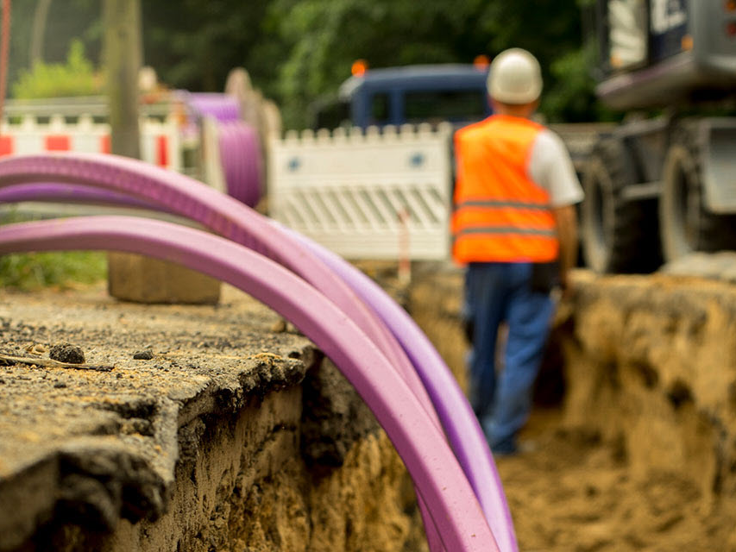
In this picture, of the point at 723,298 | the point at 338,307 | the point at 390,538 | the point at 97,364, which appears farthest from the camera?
the point at 723,298

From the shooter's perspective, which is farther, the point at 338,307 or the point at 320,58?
the point at 320,58

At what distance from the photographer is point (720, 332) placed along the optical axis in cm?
960

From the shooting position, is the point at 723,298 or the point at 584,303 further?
the point at 584,303

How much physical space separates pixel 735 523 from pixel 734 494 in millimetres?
182

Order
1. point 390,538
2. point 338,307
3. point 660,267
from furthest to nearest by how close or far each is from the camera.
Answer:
point 660,267, point 390,538, point 338,307

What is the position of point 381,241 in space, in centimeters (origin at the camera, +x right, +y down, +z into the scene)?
(12, -31, 1802)

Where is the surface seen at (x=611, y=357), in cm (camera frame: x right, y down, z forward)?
(152, 51, 1262)

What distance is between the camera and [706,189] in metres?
11.8

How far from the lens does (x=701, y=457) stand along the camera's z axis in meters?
10.5

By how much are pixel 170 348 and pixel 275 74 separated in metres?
58.4

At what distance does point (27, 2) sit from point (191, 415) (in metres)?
70.9

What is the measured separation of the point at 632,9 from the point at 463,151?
199 inches

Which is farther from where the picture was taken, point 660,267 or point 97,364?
point 660,267

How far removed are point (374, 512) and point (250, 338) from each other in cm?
122

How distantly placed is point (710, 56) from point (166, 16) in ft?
185

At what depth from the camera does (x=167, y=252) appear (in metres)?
4.90

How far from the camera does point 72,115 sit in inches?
777

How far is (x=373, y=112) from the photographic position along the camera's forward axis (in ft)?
78.2

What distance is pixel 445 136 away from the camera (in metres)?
18.0

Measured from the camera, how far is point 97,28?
65.8 m

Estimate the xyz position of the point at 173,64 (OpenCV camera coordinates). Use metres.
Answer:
(-6.54, -7.13, 67.96)

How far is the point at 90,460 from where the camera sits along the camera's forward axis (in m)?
2.30
